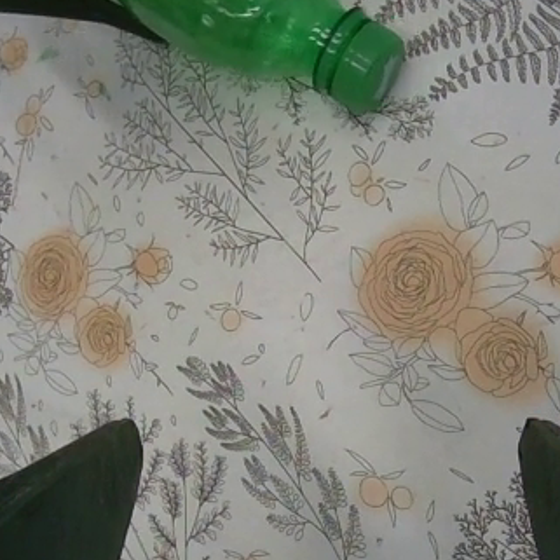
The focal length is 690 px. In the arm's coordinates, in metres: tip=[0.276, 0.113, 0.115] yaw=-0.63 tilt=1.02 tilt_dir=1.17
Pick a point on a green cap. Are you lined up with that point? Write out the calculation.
Green cap: pixel (360, 61)
Spot straight below the gripper: (434, 430)
Error right in the picture ≈ -0.017 m
Error up in the picture ≈ 0.127 m
Picture right, in the arm's axes = (cos(yaw), sin(yaw)) = (cos(-0.63), sin(-0.63)) = (0.808, -0.589)
Picture up, in the arm's axes = (-sin(yaw), cos(yaw)) = (0.589, 0.808)
Move = error right · picture right + error up · picture up = -0.017 · (0.808, -0.589) + 0.127 · (0.589, 0.808) = (0.061, 0.113) m
Target = tip + move = (0.276, 0.113) + (0.061, 0.113) = (0.337, 0.226) m
Length of the move = √(0.061² + 0.113²) = 0.128 m
Lined up (within 0.02 m)? 0.128 ≥ 0.02, so no
